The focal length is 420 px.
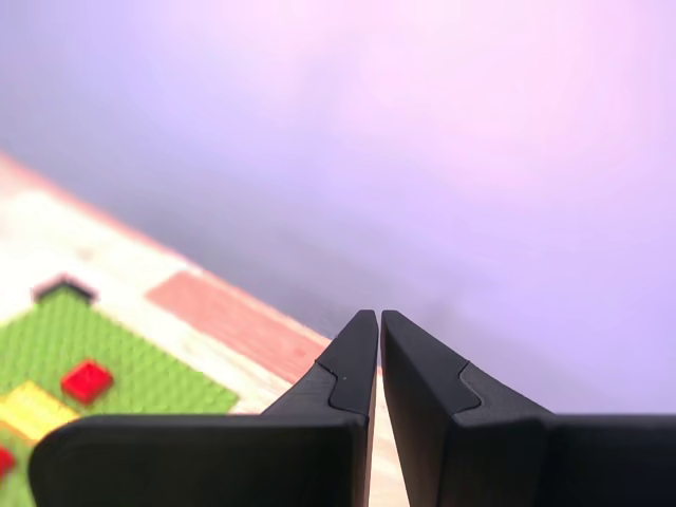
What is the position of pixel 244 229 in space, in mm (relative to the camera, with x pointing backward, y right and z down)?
(-1231, -296, -70)

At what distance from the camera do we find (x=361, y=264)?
3.704 feet

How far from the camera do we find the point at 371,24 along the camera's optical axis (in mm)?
859

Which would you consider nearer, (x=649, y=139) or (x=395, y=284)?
(x=649, y=139)

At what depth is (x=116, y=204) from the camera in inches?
54.55

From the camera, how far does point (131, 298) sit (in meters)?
0.525

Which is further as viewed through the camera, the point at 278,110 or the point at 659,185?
the point at 278,110

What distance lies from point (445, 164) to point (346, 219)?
291 mm

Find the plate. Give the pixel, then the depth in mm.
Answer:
(96, 350), 452 mm

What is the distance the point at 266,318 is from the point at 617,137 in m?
0.721

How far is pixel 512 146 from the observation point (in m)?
0.855

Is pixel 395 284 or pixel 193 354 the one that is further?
pixel 395 284

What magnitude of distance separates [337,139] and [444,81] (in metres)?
0.277

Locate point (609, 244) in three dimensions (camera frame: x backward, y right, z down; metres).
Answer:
(-0.860, 0.551, -0.018)

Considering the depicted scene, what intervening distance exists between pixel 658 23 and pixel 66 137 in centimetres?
156.6

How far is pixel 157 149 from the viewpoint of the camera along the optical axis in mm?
1221

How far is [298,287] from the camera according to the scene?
4.098 ft

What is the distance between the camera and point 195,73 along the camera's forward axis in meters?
1.065
